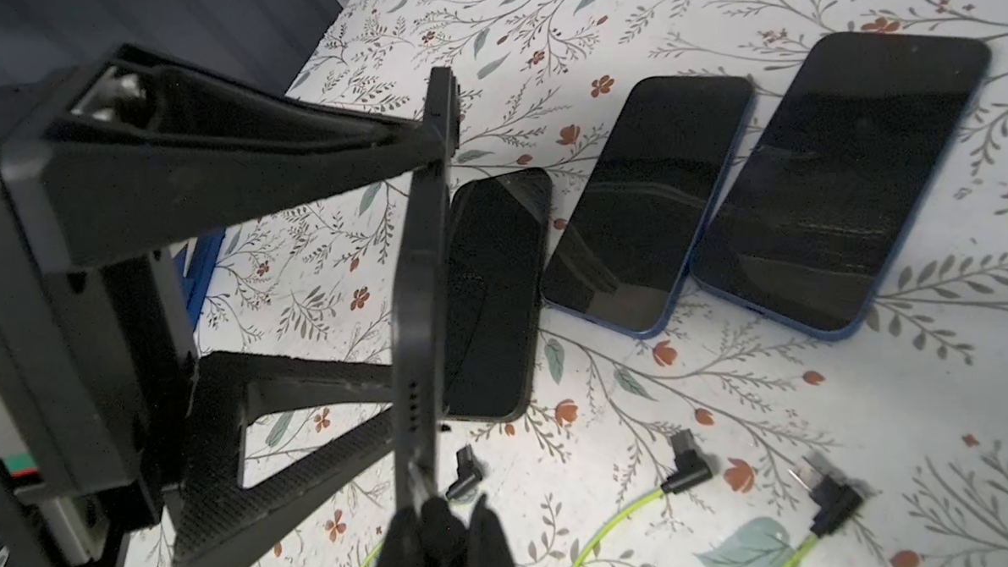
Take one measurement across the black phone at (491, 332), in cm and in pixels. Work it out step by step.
Physical size ≈ 14.4 cm
Edges: (487, 419), (501, 175)
Size in pixels = √((501 − 487)² + (419 − 175)²) = 244 px
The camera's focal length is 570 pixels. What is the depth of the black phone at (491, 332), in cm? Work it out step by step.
Distance = focal length × physical size / size in pixels = 570 × 14.4 / 244 = 33.6 cm
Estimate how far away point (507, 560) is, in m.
0.08
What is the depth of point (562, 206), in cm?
34.4
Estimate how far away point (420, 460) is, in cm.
9.5
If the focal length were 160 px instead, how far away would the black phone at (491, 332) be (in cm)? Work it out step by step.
Distance = focal length × physical size / size in pixels = 160 × 14.4 / 244 = 9.4 cm
